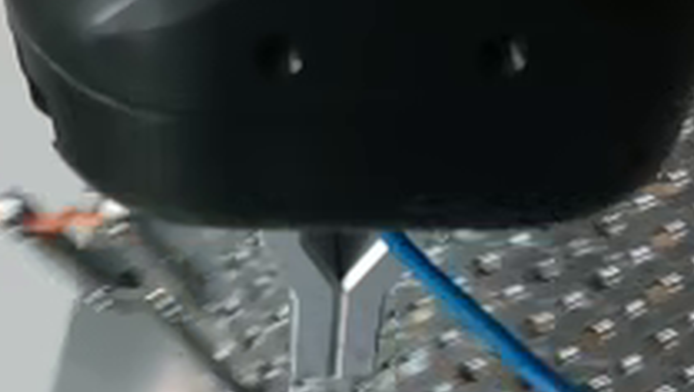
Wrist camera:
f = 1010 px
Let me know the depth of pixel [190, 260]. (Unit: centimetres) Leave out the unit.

37.7

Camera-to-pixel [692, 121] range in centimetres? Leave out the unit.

37.9

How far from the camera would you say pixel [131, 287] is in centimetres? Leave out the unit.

25.0

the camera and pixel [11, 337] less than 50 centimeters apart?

No.

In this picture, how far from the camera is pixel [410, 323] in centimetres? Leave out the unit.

35.8

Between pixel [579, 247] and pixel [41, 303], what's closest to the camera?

pixel [579, 247]

